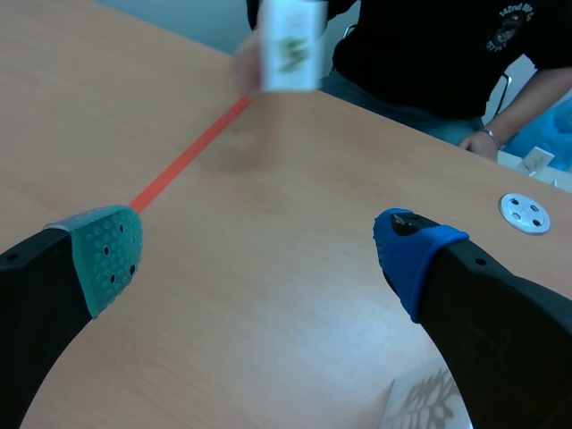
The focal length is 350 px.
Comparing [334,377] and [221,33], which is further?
[221,33]

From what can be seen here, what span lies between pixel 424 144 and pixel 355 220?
0.236 meters

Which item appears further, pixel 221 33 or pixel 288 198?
pixel 221 33

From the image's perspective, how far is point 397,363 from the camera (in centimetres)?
36.2

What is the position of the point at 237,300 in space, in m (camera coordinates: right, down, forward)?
(-0.059, 0.095, 0.377)

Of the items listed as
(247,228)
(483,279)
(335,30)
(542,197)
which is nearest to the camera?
(483,279)

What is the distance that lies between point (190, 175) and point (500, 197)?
479 millimetres

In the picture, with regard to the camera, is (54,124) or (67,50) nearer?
(54,124)

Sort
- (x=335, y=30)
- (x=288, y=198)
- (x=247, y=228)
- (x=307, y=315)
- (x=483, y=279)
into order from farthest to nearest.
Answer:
(x=335, y=30) > (x=288, y=198) > (x=247, y=228) > (x=307, y=315) > (x=483, y=279)

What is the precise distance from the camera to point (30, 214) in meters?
0.401

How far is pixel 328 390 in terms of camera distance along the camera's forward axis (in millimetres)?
335

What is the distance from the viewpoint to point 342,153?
556 mm

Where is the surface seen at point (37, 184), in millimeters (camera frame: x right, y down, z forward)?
(-314, -35, 427)

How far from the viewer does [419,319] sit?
0.334ft

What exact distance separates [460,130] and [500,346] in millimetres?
947

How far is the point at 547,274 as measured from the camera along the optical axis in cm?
47.0

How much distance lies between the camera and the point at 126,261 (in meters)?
0.117

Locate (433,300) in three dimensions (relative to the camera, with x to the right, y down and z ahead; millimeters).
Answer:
(38, 24, 94)

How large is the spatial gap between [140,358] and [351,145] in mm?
423

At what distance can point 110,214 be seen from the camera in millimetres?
109

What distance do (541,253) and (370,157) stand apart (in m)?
0.280

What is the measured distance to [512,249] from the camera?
0.488 metres

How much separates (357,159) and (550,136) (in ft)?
5.216
